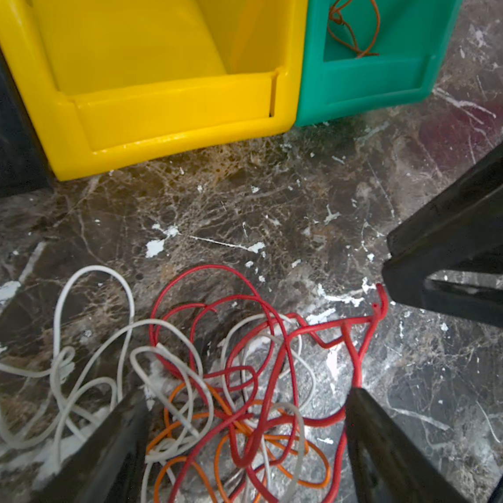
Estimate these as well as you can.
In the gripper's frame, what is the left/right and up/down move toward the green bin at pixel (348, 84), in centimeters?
5.8 centimeters right, then 8.5 centimeters up

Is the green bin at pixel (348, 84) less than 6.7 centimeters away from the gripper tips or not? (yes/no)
No

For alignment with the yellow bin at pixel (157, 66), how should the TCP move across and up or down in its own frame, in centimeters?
5.3 centimeters left, then 9.4 centimeters up

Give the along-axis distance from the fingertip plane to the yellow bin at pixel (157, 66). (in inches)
5.5 inches

